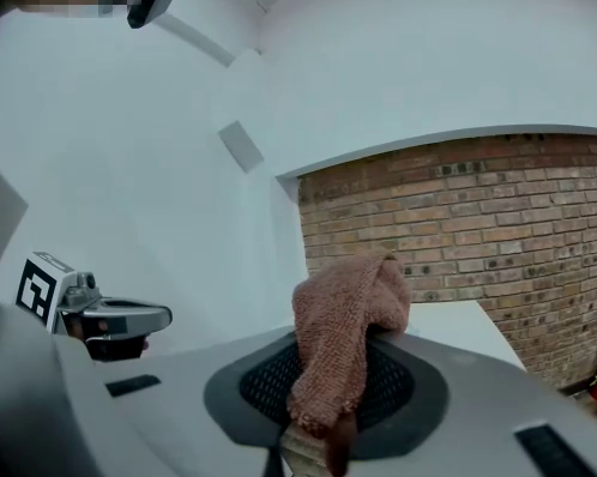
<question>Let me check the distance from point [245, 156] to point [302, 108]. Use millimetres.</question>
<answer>366 millimetres</answer>
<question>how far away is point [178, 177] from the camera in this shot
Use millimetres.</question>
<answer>664 millimetres</answer>
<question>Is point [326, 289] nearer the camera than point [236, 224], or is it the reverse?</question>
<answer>point [326, 289]</answer>
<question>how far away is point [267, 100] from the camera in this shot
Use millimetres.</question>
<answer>904 millimetres</answer>
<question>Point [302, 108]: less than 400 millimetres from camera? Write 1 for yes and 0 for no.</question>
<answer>0</answer>
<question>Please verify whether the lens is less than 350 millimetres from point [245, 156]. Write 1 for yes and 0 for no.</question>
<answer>0</answer>
